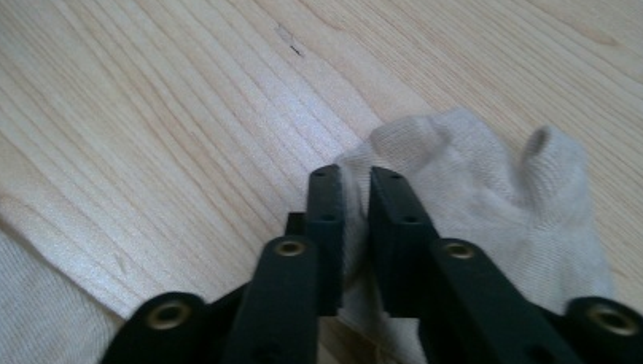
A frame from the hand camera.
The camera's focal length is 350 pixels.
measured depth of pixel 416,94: 13.3 centimetres
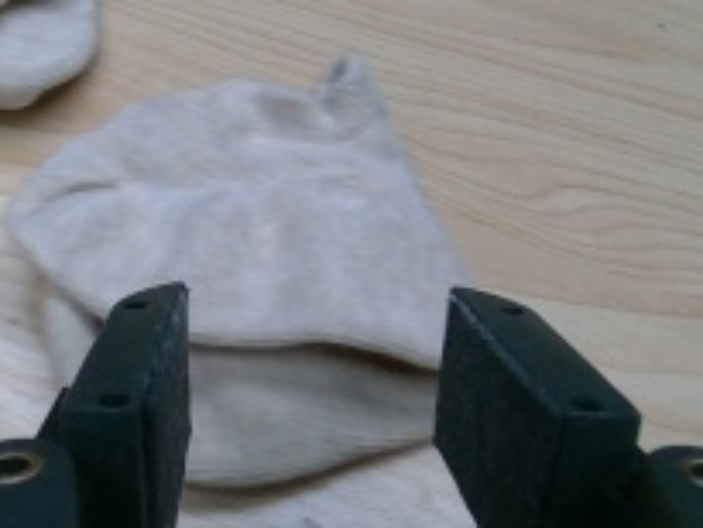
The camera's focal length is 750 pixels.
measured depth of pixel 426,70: 22.2 centimetres
